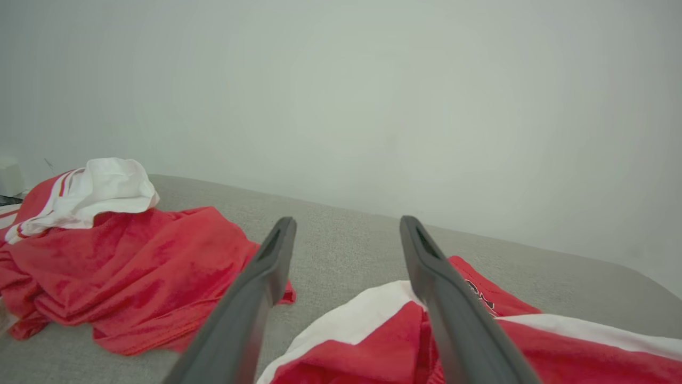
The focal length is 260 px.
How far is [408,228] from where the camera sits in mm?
94

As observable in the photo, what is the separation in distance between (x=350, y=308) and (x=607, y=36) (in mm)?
786

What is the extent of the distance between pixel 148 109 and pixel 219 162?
0.194 meters

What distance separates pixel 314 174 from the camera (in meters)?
0.673

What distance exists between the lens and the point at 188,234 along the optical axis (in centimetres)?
21.2

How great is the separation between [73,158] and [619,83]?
53.43 inches

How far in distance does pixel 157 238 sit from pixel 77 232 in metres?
0.072

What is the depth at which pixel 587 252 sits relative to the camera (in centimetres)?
77.8

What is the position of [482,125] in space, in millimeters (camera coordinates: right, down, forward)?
(336, -184, 616)

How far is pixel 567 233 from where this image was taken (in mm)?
751

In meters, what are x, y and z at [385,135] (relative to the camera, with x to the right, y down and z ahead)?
(0.105, -0.162, 0.629)

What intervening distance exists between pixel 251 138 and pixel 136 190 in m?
0.402

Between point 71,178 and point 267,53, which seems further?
point 267,53

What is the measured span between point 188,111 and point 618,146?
1062mm

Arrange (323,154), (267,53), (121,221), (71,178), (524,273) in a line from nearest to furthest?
(121,221), (71,178), (524,273), (267,53), (323,154)

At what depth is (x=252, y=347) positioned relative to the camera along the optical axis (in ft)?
0.216

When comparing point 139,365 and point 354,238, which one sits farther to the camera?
point 354,238

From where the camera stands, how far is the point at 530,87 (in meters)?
0.578

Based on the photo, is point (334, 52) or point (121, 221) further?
point (334, 52)

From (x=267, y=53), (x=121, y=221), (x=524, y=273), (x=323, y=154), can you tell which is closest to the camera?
(x=121, y=221)

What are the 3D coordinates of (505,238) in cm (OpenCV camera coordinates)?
(47.9, 10.2, 75.8)

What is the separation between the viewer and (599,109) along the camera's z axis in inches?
23.43

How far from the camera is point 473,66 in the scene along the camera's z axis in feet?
1.845
